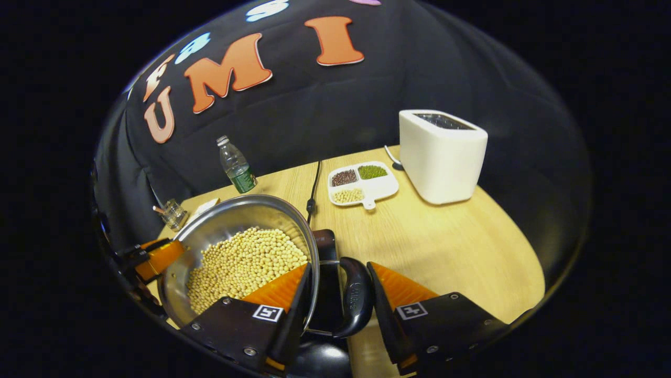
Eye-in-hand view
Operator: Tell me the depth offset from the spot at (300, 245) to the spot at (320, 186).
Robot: 257 mm.
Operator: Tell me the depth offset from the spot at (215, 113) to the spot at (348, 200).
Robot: -86 mm.
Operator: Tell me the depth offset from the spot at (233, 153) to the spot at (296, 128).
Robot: 208 mm.
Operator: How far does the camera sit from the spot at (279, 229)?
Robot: 214 mm.
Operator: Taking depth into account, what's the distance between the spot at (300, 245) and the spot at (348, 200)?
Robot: 182 mm.
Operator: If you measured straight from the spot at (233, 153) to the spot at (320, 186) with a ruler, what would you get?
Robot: 246 mm.
